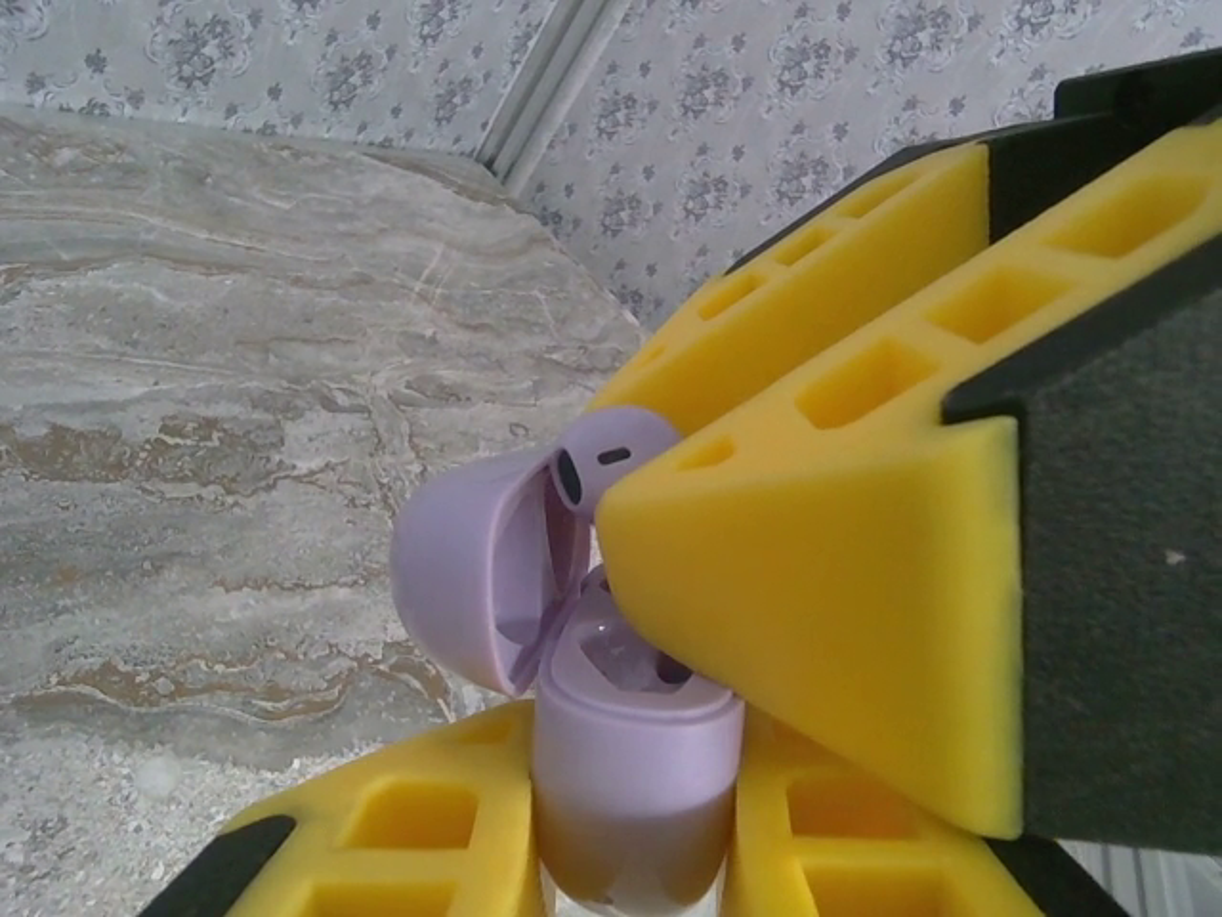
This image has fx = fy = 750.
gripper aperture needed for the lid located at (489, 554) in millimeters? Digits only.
20
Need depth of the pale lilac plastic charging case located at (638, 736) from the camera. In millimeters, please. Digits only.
62
